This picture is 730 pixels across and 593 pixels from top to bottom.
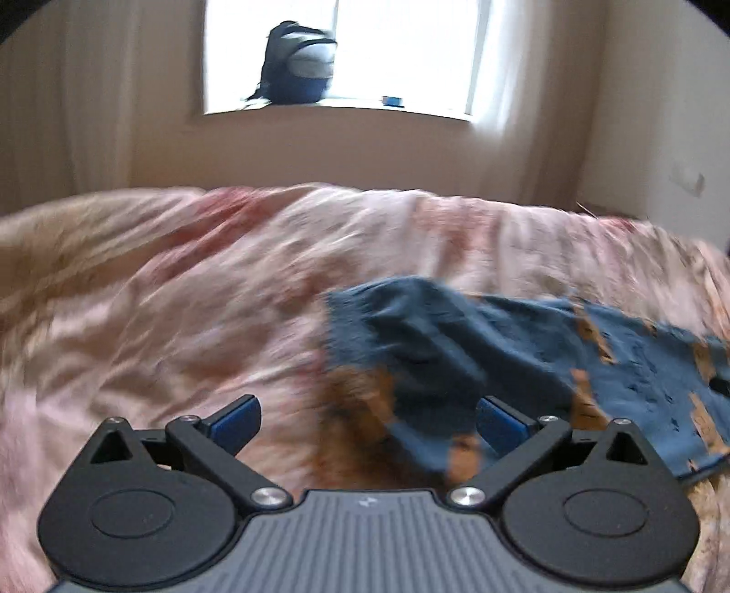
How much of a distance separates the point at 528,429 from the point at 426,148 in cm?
160.1

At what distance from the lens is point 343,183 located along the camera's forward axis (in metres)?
1.52

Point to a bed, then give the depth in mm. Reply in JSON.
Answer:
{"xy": [183, 283], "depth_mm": 226}

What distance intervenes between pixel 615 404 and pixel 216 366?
292 millimetres

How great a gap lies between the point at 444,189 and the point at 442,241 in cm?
142.0

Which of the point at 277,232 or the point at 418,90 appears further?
the point at 418,90

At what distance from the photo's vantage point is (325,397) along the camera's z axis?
0.613ft

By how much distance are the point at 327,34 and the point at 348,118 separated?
48.1 cm

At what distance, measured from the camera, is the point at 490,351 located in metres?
0.20

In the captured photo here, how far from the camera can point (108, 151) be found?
3.306ft

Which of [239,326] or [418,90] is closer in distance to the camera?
[239,326]

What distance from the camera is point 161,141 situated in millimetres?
1182

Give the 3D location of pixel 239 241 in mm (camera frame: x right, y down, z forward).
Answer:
(-110, -61, 268)

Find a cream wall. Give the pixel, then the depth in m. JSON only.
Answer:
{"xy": [365, 151], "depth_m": 1.440}

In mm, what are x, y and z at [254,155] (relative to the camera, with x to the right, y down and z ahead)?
(-519, -723, 1359)

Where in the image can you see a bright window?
[402,50]

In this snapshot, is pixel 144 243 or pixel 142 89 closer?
pixel 144 243

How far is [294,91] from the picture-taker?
1.29 m

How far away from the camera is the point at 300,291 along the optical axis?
0.24m

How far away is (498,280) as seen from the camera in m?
0.29
